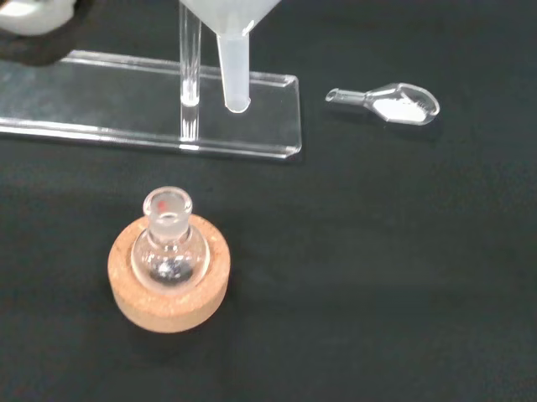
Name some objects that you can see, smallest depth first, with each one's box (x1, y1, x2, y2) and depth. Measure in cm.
- round glass flask: [131, 187, 210, 296]; 31.4 cm
- clear acrylic stand: [0, 4, 301, 159]; 44.7 cm
- glass weighing funnel: [326, 83, 440, 126]; 48.6 cm

